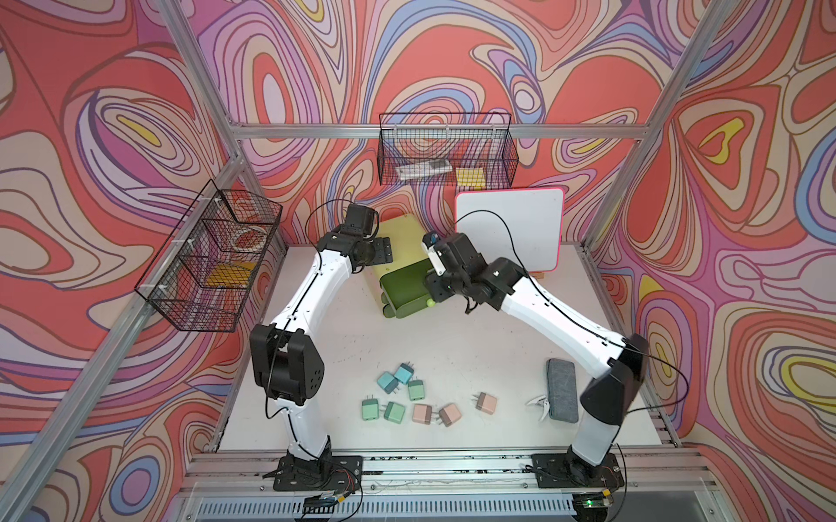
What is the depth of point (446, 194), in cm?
109.6
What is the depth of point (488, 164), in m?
1.023
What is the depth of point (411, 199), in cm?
111.8
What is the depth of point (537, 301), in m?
0.510
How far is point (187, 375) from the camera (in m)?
0.772
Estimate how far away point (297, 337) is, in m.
0.478
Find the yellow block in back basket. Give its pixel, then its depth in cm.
(475, 179), 83.9 cm
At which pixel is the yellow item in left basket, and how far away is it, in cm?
(234, 275), 72.9 cm
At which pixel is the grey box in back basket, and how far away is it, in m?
(426, 168), 0.908 m
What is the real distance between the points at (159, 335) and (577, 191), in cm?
124.8
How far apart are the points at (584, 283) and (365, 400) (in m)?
0.829
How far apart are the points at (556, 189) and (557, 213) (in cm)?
7.2
